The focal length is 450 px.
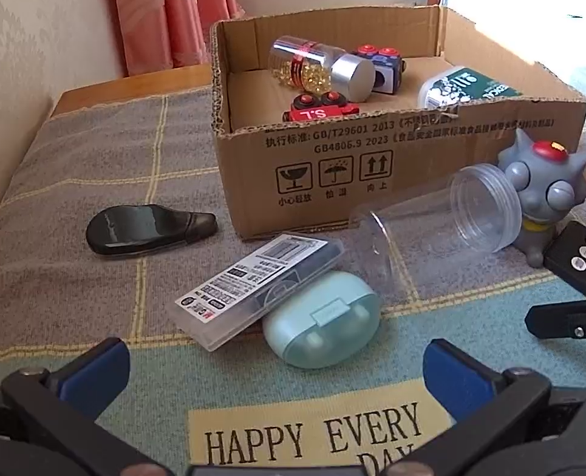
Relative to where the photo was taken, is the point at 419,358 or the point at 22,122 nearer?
the point at 419,358

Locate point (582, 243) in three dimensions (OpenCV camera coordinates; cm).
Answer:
(19.4, 0.4, 25.9)

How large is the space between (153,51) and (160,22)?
0.224 feet

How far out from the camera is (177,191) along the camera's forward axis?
1.070 feet

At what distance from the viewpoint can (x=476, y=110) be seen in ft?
0.809

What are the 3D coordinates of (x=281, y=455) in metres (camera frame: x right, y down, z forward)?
(-0.005, 0.098, 0.188)

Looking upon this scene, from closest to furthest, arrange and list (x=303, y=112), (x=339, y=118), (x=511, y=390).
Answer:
1. (x=511, y=390)
2. (x=339, y=118)
3. (x=303, y=112)

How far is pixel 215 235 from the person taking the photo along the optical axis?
0.294 metres

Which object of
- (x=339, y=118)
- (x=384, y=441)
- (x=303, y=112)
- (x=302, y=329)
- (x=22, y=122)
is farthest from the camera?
(x=22, y=122)

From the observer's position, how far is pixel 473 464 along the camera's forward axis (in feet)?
0.210

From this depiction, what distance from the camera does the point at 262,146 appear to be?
0.239 m

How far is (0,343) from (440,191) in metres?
0.283

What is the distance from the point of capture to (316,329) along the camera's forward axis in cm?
21.1

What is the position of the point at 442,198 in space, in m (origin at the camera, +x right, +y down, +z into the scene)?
(0.092, -0.024, 0.265)

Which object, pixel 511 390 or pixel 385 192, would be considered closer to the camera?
pixel 511 390

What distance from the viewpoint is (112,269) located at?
0.269 m

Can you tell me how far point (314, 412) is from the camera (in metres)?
0.203

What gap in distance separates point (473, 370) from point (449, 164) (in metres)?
0.190

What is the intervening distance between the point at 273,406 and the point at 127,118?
319mm

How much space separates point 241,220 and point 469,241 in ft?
0.463

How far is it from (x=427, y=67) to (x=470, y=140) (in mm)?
228

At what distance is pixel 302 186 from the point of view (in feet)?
0.862

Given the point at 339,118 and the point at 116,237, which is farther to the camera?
the point at 116,237
